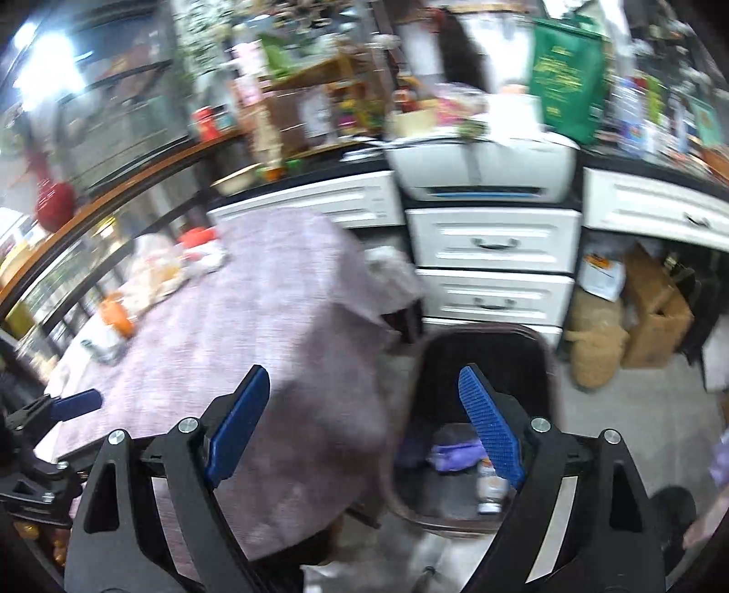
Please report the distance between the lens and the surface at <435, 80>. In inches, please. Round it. 29 inches
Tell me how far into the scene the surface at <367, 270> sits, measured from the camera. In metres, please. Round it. 0.41 metres
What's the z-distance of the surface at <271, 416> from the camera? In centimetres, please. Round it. 21 centimetres
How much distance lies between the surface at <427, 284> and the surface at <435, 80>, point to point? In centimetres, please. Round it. 71 centimetres
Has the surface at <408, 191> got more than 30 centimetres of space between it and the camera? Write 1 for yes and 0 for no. 1
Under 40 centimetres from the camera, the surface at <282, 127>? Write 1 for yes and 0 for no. 0
